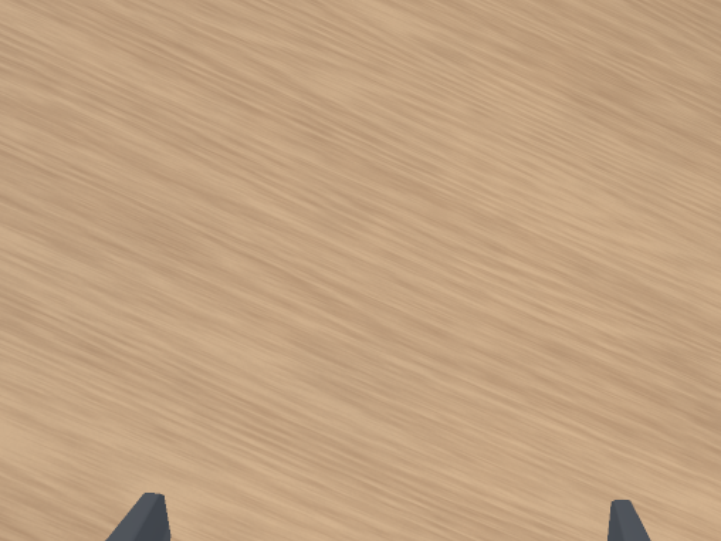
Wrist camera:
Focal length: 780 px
The point at column 29, row 51 lies ahead of the gripper tips, along the gripper axis, by 14.4 centimetres.
Straight-line range from the fingertips to the point at column 386, row 499: 10.7 centimetres.
The point at column 29, row 51 is positioned to the gripper's left.
Looking through the wrist camera, the vertical separation between the gripper's forward line and the point at column 29, row 51 is 4.5 centimetres up.
